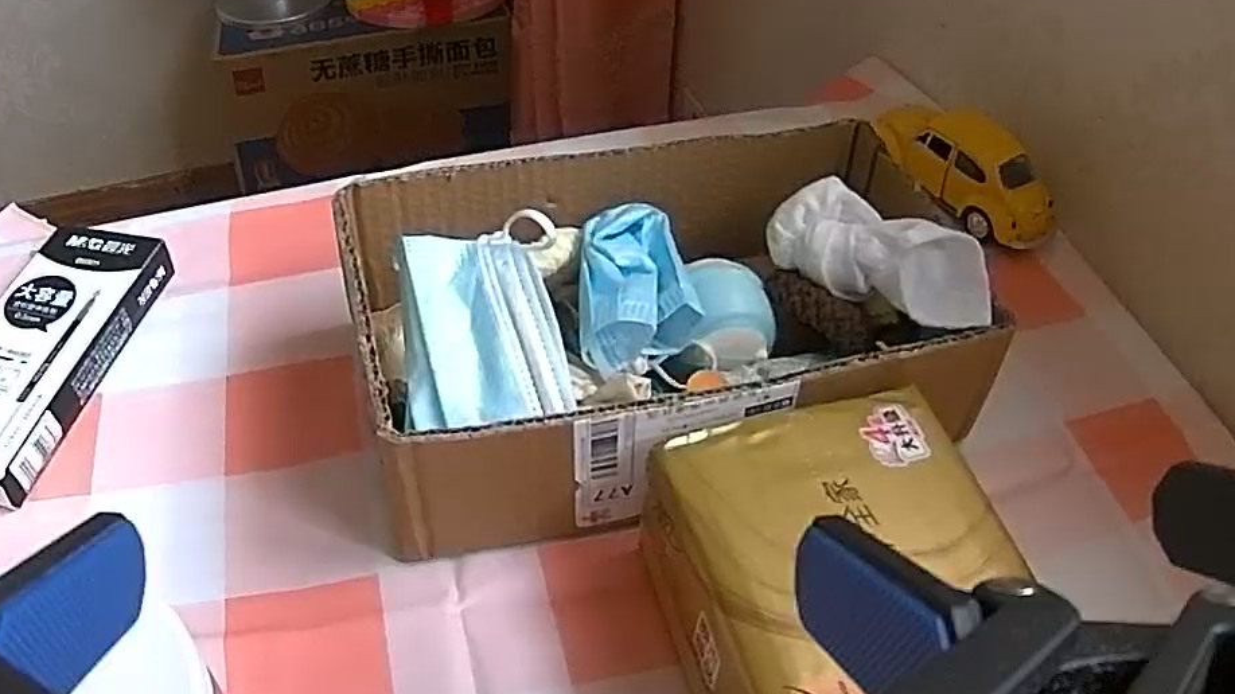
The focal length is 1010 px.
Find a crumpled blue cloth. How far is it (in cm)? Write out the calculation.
Location: (623, 276)
Edges: (578, 306), (686, 270)
Apparent span = √((686 - 578)² + (306 - 270)²) = 114 px
Physical span ≈ 4.2 cm
Distance = focal length · physical span / apparent span = 1010 · 4.2 / 114 = 37.2 cm
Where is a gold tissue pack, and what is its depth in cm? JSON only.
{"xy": [766, 579], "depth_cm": 25.7}
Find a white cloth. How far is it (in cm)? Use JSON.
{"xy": [879, 244], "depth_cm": 34.7}
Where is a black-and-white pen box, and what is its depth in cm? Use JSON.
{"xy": [30, 363], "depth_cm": 40.4}
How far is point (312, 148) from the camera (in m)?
1.144
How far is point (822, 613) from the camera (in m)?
0.118
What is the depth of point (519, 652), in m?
0.312
